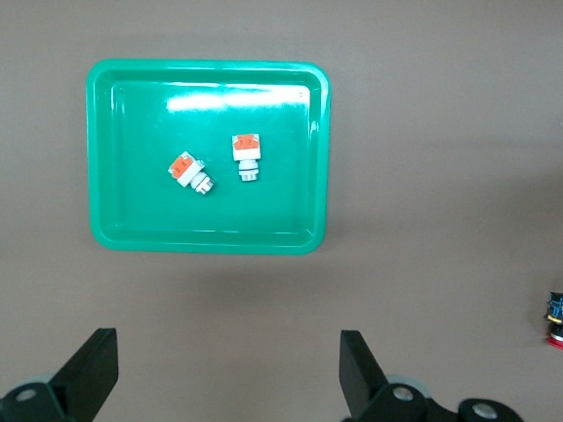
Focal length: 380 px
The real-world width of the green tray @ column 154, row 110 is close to 33.1 cm.
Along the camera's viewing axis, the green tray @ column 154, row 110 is 54.1 cm out.
